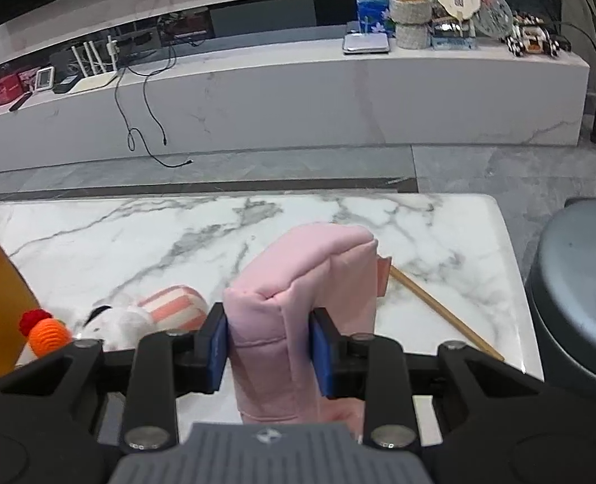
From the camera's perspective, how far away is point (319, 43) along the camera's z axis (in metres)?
1.349

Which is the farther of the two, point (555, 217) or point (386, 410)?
point (555, 217)

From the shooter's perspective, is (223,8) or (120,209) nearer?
(120,209)

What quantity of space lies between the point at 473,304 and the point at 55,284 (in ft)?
1.434

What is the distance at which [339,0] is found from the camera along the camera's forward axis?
1.309 m

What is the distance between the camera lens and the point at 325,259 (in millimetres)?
139

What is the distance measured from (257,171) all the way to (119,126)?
1.942 ft

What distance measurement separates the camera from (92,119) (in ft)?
4.698

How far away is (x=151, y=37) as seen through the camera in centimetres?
144.0

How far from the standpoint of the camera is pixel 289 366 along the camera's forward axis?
0.127 m

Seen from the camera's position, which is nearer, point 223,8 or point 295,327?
point 295,327

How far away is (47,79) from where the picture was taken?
1568 mm

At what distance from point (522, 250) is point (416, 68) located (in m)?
0.625

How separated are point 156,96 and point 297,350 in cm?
141.8

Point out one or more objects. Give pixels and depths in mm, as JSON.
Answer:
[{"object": "soft pink fabric pouch", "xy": [294, 287], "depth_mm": 125}]

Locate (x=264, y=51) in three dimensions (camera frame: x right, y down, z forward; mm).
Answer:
(-110, -659, 1352)

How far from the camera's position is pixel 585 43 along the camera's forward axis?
1.159m

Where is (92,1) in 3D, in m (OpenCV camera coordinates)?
(-0.828, -0.971, 1.349)
